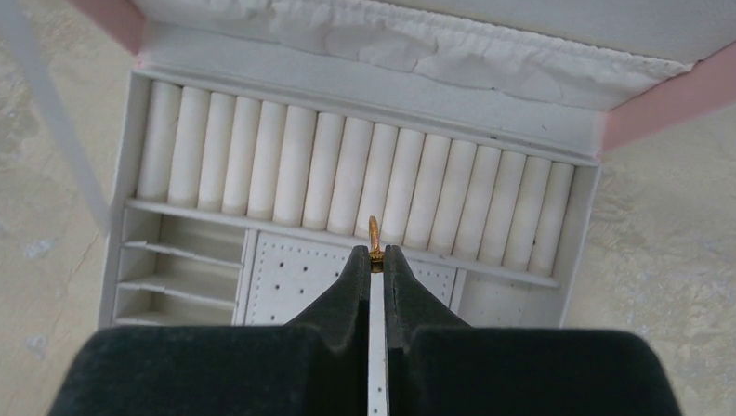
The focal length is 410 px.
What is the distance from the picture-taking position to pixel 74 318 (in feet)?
0.937

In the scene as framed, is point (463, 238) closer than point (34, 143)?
Yes

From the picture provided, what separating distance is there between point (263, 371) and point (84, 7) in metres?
0.177

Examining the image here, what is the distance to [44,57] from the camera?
0.877 ft

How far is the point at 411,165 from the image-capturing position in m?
0.204

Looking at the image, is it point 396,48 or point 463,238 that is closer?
point 396,48

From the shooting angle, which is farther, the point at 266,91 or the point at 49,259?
the point at 49,259

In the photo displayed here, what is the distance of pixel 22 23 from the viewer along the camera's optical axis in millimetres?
265

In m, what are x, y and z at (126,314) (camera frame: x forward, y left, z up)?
(0.207, 0.123, -0.054)

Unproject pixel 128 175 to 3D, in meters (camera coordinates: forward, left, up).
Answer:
(0.196, 0.114, 0.015)

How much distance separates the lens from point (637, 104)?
0.165 m

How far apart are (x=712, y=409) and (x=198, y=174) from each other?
0.388 meters

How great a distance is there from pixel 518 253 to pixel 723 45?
0.117m

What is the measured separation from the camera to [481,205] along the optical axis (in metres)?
0.206

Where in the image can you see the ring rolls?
(352,175)

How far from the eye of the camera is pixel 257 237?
0.201 meters

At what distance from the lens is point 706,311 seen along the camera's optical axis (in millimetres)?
278

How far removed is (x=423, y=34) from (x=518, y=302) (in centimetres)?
16.4
